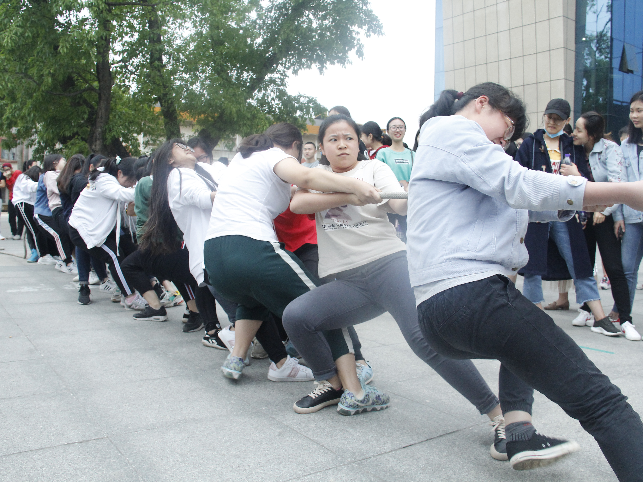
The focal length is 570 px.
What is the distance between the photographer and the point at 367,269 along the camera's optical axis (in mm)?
2879

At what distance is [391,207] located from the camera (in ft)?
9.52

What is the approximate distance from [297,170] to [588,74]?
2438 cm

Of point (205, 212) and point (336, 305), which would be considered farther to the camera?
point (205, 212)

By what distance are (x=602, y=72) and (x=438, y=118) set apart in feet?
80.8

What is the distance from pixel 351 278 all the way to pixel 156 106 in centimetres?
1906

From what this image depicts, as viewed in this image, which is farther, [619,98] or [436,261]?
[619,98]

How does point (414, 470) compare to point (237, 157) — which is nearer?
point (414, 470)

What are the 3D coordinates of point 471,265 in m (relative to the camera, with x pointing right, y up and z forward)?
(0.50, -0.08, 1.91)

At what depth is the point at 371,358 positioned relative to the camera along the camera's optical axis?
13.7 feet

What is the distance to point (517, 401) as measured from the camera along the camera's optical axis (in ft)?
7.69

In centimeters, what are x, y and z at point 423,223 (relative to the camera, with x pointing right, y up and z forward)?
(36, 6, 204)

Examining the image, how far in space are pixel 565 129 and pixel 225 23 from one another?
13.3m

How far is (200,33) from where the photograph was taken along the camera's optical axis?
16.0 m

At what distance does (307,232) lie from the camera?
12.9 ft

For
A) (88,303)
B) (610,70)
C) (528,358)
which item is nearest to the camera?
(528,358)

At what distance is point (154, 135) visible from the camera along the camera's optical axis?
18526mm

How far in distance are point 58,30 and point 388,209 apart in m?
13.9

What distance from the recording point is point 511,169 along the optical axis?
1795 mm

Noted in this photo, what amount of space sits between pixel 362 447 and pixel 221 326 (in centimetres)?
262

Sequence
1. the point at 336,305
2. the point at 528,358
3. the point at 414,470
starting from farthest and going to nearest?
the point at 336,305 → the point at 414,470 → the point at 528,358

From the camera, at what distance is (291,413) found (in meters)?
3.07

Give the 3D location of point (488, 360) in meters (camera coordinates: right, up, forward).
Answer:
(1.20, -0.86, 4.11)
